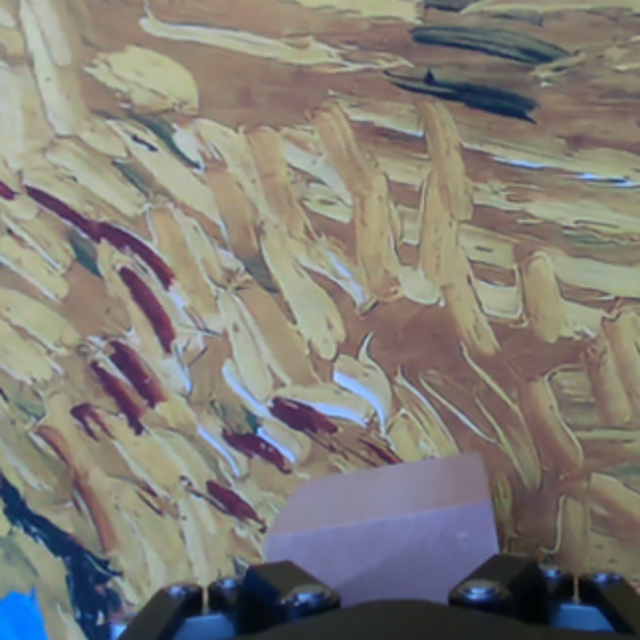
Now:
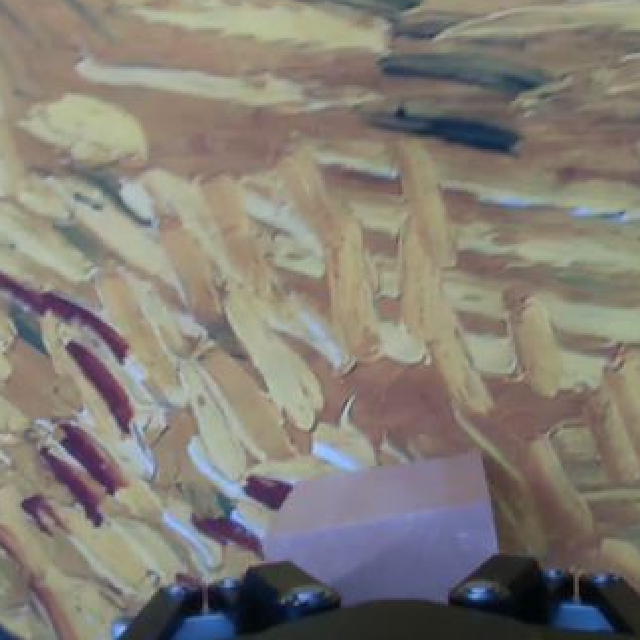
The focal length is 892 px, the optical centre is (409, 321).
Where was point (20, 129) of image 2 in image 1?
[87, 75]
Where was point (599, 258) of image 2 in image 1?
[602, 219]
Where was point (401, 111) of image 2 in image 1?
[429, 77]
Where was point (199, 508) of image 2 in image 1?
[229, 423]
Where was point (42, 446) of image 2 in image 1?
[93, 360]
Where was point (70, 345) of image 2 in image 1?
[122, 271]
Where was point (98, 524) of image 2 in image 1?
[138, 432]
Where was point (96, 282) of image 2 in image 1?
[147, 215]
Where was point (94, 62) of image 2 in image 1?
[155, 18]
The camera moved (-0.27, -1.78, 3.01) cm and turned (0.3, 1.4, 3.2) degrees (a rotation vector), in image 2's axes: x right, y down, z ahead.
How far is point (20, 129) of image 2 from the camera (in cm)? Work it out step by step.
In image 1: (87, 75)
Lens distortion: small
Corrected for the turn = (87, 75) rotated by (-0.3, -1.4, -3.2) degrees = (49, 97)
Shift in y = 97 - 129 = -32 px
Pixels from centre = 97 - 321 = -224 px
Depth = (focal length * move down - pixels from centre * move ahead) / shift = (892 * (-1.78) - (-224) * 3.01) / (-32) = (-1587.76 - (-674.24)) / (-32) = -913.52 / (-32) = 28.5 cm
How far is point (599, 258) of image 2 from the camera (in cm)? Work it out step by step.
In image 1: (602, 219)
Lens distortion: small
Corrected for the turn = (602, 219) rotated by (-0.3, -1.4, -3.2) degrees = (573, 214)
Shift in y = 214 - 258 = -44 px
Pixels from centre = 214 - 321 = -107 px
Depth = (focal length * move down - pixels from centre * move ahead) / shift = (892 * (-1.78) - (-107) * 3.01) / (-44) = (-1587.76 - (-322.07)) / (-44) = -1265.69 / (-44) = 28.8 cm
